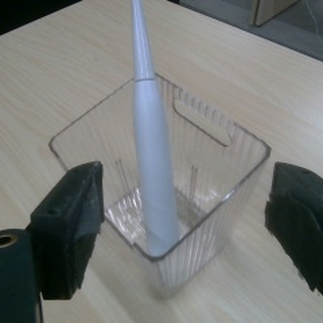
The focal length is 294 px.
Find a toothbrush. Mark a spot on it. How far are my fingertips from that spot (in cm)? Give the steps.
Where the fingertips would meet: pixel (182, 178), depth ~ 11.2 cm
Toothbrush: pixel (152, 162), depth ~ 19.3 cm
Forward = object depth - fingertip depth = 19.3 - 11.2 = 8.1 cm
Right of the fingertips ~ -1.3 cm
Down from the fingertips ~ -0.6 cm
Total distance = sqrt(forward**2 + right**2 + down**2) = sqrt(8.1**2 + (-1.3)**2 + (-0.6)**2) = 8.2 cm
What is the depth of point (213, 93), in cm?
37.0
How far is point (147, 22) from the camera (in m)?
0.491
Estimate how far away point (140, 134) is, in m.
0.192
